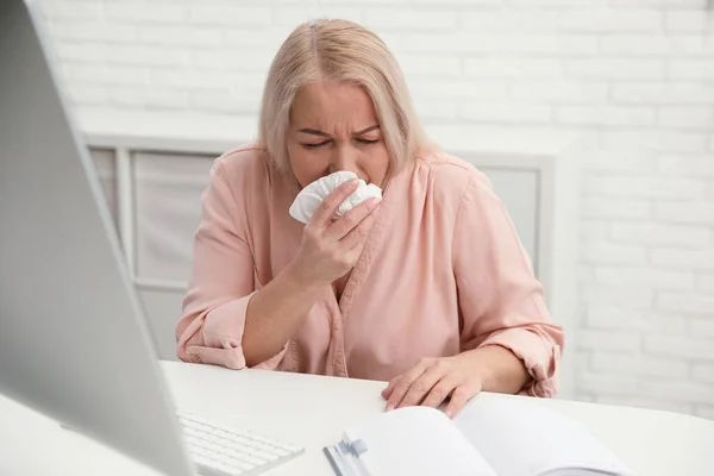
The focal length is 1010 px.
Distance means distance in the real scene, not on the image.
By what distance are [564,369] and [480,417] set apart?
68.9 inches

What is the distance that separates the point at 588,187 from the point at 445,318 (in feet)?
4.64

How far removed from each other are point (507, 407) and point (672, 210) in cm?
183

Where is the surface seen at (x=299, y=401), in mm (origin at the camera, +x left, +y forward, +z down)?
(75, 1313, 212)

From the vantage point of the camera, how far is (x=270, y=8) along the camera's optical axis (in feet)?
10.0

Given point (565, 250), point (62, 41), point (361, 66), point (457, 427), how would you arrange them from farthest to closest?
1. point (62, 41)
2. point (565, 250)
3. point (361, 66)
4. point (457, 427)

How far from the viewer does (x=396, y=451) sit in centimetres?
106

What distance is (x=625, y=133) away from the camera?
2.84 meters

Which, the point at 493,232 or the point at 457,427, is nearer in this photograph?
the point at 457,427

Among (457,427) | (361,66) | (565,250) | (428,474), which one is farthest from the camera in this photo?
(565,250)

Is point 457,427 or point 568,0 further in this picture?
point 568,0

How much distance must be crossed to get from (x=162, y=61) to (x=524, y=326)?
6.58 feet

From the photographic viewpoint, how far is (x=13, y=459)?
35.4 inches

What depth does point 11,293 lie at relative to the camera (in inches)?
28.0

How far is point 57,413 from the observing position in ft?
2.57

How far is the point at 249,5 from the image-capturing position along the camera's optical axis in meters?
3.07

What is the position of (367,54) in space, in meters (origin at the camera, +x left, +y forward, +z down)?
(-0.01, 1.50, -0.27)

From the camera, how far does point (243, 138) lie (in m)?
2.74

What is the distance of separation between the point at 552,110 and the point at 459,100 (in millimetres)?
268

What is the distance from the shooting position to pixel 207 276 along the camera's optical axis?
159 cm

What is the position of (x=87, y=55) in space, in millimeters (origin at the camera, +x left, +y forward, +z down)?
(873, 3277, -591)

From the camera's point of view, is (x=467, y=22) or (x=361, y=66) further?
(x=467, y=22)

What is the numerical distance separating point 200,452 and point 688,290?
2.09m
